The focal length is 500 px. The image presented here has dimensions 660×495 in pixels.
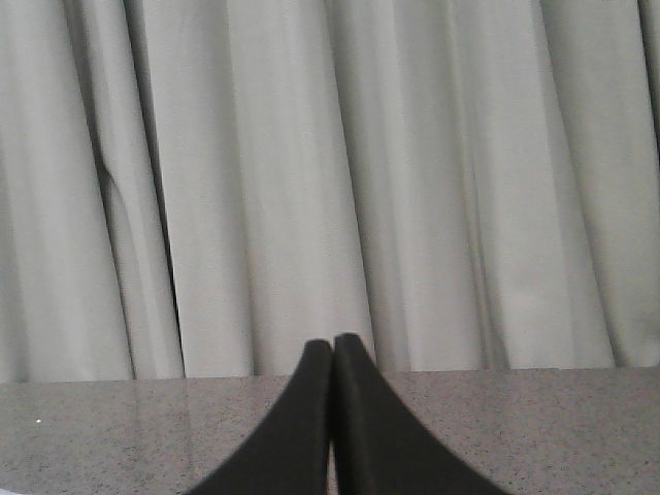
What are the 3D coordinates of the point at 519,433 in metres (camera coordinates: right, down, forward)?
(0.176, 0.186, 0.482)

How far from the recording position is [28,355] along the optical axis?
0.75 metres

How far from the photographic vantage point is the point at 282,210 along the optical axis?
69.0cm

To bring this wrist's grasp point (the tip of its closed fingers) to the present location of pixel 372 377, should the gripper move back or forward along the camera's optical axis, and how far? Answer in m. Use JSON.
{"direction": "back", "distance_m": 0.025}

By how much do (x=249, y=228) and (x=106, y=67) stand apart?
28.1cm

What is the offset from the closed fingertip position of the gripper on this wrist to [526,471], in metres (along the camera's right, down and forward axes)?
(0.158, 0.161, 0.302)

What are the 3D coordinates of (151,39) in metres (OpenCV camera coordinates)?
(-0.236, -0.255, 0.657)

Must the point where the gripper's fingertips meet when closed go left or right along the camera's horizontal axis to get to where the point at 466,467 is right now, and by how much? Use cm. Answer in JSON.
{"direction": "right", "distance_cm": 1.7}

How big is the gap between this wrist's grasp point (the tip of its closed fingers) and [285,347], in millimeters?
607

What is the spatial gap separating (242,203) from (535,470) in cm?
47.1

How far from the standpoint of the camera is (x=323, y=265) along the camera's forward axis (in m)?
0.66

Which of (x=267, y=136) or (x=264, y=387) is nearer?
(x=264, y=387)

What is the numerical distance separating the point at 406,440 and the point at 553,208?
1.974ft

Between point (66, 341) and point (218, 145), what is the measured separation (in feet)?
1.18

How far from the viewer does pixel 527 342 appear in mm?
642

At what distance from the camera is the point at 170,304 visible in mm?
698

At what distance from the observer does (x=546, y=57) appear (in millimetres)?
600

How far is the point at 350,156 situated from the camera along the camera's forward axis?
0.67m

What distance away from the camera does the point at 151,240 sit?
68.6 cm

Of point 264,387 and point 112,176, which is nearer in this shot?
point 264,387

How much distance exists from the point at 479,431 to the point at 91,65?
66.8 cm

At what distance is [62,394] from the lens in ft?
2.22

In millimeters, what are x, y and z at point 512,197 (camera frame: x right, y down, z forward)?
(221, -49, 629)

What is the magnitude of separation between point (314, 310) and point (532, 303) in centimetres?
27.9
